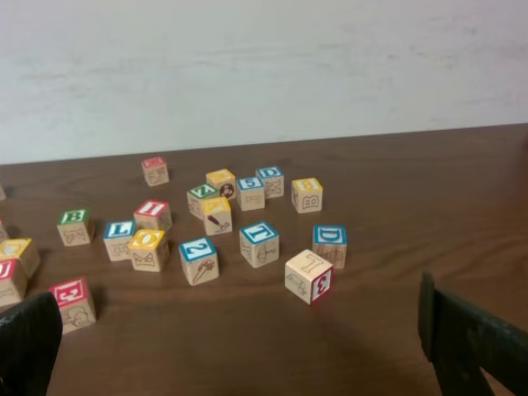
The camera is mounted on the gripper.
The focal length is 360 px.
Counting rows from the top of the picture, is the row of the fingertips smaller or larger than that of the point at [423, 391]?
smaller
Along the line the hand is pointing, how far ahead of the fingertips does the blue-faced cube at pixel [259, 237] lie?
9.0 inches
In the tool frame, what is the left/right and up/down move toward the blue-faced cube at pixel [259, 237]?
right by 0.8 inches, then down by 4.3 inches
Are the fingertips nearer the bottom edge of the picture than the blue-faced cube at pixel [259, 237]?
yes
